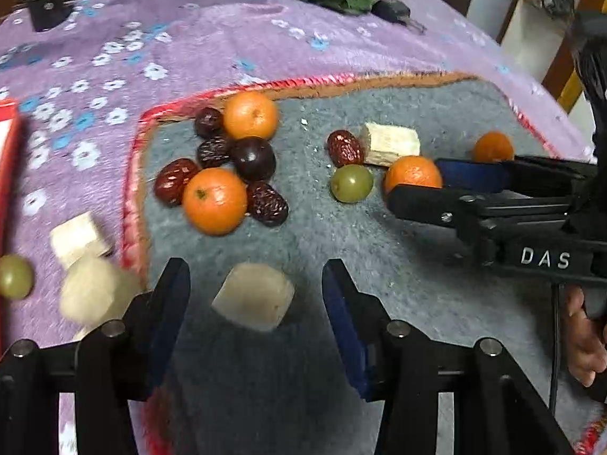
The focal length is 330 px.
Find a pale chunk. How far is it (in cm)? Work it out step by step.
Pixel: (253, 300)
Endpoints: (224, 280), (286, 311)
Size in the image = √((286 − 224)² + (311 − 280)²) = 69 px
True size ≈ 3.0 cm
Depth = focal length × true size ÷ size in the image = 330 × 3.0 ÷ 69 = 14.3 cm
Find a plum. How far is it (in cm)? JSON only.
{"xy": [253, 158], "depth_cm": 18.7}
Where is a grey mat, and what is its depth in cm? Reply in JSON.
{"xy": [277, 405], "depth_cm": 11.9}
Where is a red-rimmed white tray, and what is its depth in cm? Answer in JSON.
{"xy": [5, 162], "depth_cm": 17.3}
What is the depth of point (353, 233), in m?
0.179
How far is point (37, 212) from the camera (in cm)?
18.2
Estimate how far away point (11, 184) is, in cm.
19.4
